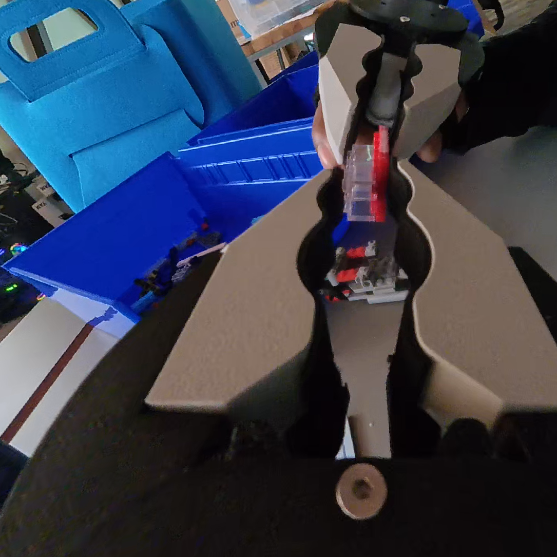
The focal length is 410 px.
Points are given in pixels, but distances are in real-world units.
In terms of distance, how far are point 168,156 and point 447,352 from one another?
1.766 feet

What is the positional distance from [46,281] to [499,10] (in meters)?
2.37

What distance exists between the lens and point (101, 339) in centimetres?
48.2

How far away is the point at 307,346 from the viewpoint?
76mm

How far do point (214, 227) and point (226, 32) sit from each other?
1.327 ft

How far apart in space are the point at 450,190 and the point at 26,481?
35.8cm

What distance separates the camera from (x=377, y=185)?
130 millimetres

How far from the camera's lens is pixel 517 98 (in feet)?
0.95

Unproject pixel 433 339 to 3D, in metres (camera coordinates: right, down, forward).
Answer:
(0.028, 0.011, 0.072)

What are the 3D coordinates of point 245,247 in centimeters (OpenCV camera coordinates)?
(-0.7, -0.8, 10.0)

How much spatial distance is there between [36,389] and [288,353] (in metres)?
0.47

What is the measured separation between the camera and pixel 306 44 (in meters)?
2.81

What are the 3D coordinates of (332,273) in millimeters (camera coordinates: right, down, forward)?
(42, -5, 302)

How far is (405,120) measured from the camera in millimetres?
152

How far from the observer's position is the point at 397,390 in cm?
23.7

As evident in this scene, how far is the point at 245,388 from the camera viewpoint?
2.82 inches

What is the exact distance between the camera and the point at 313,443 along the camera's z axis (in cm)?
23.8
